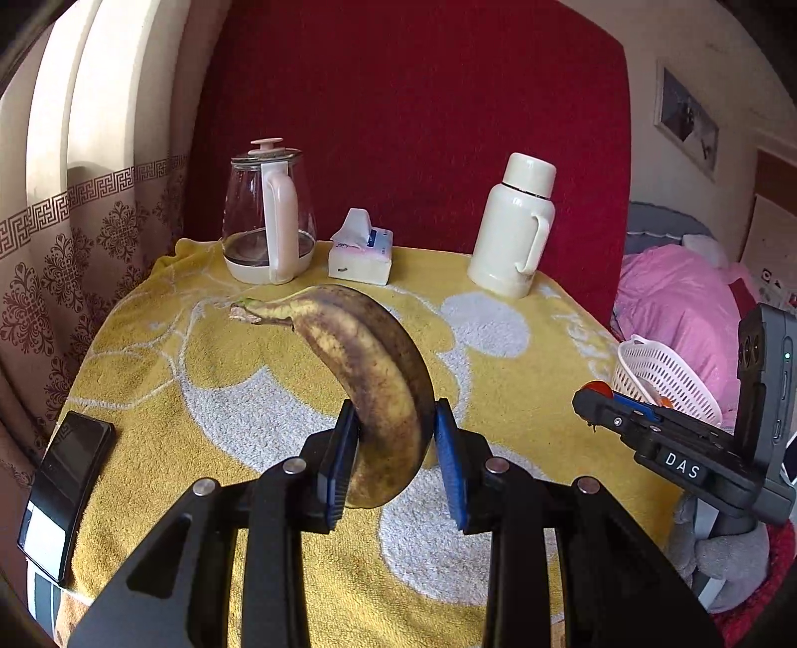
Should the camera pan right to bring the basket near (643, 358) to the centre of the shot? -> Yes
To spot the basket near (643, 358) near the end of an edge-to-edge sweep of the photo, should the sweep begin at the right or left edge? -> Left
